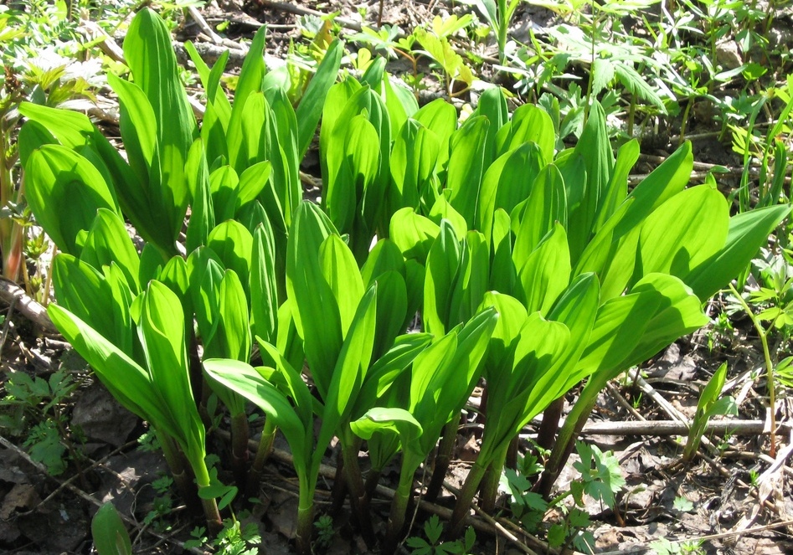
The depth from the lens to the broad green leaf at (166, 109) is 87.5 cm.
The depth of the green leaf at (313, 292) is 75.6 cm.
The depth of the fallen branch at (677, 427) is 99.1 cm.
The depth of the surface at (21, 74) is 94.3 cm.
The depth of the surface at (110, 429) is 94.1 cm.
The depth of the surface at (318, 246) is 75.7 cm.
